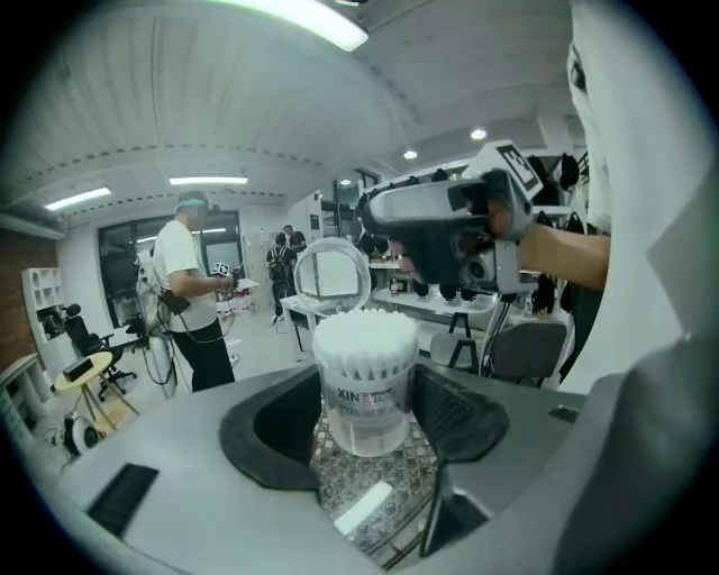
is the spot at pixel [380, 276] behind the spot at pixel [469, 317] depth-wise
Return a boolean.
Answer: true
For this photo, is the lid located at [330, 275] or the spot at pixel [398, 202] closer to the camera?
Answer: the spot at pixel [398, 202]
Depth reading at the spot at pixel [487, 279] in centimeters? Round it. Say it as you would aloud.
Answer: fifteen centimetres
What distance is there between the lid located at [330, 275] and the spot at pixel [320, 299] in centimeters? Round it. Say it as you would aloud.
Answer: twenty-three centimetres
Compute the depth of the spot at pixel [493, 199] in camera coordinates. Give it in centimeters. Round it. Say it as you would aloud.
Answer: twelve centimetres
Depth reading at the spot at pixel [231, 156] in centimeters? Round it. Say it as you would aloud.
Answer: one hundred seventy-four centimetres
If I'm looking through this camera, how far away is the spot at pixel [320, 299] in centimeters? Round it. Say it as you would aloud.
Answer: one hundred forty-eight centimetres
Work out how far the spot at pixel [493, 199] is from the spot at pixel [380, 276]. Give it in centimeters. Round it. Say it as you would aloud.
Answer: one hundred ninety-seven centimetres
